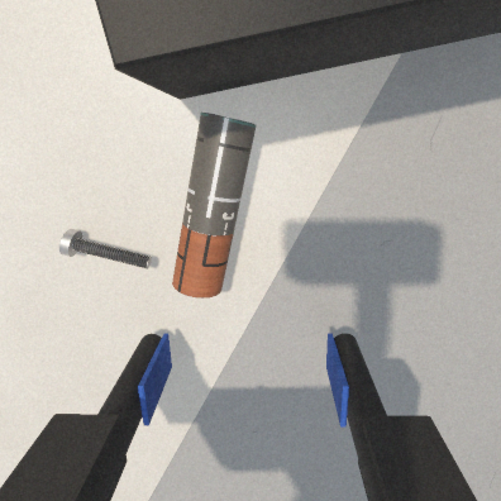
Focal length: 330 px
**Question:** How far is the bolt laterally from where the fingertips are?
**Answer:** Left: 2.8 inches.

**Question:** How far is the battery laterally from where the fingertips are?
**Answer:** Left: 0.5 inches.

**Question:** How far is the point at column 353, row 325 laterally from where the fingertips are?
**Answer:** Right: 2.0 inches.

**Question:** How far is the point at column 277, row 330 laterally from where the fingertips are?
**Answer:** Right: 0.5 inches.

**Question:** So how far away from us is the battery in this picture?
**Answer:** Approximately 4.8 inches.

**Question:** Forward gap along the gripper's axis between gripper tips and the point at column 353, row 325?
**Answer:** Approximately 0.6 inches.

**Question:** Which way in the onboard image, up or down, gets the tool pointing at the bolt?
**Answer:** Up.

